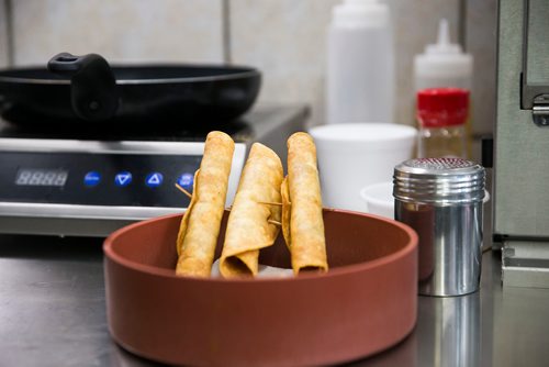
- How far is the white squeeze bottle at [443, 64] from me, looking through this camera? (in mm) Number only.
= 1500
- what length is the stainless steel shaker at [443, 221]
(in mm) Number only.
= 110
- What size is the shaker perforated lid at [438, 181] along its longest edge? (in mm) Number only.
= 72
- Determine whether the stainless steel shaker at [443, 221] is narrower than 100 mm. Answer yes or no.
= Yes.
- Is the crispy tortilla roll at [205, 208] small enough across to fit a 65 mm opening? Answer yes or no.
= Yes.
- teleop here, will the white squeeze bottle at [443, 64] fit between the pads at 30 mm open? Answer yes or no.
= No.
- What is the Euclidean distance between the crispy tortilla roll at [205, 208] and the stainless steel shaker at [443, 221]? (in mm) Number only.
= 194
- What would the white plastic container at [358, 158] measure tip to tip? (in mm) Number only.
= 102
